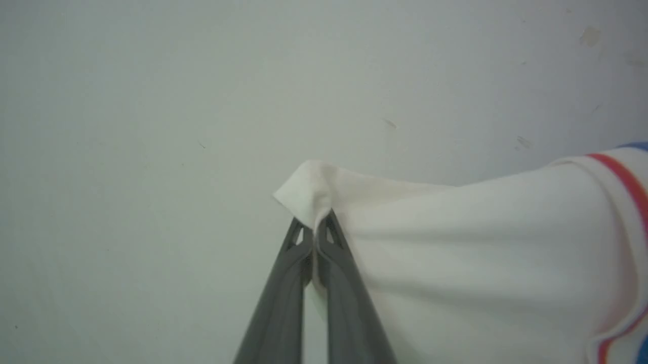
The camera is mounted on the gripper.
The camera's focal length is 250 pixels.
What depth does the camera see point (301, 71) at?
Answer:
32.2 centimeters.
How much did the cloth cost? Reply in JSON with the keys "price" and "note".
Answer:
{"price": null, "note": "The price can't be told from the photo."}
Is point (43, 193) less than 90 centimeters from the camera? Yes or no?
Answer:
Yes.
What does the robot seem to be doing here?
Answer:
Handling a piece of cloth, perhaps to fold it
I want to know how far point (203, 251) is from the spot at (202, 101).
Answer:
20.4 centimeters.
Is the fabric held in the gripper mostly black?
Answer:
No, it's mostly white.
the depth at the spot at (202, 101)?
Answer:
32.4 centimeters.
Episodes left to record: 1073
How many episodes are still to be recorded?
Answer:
1073 episodes
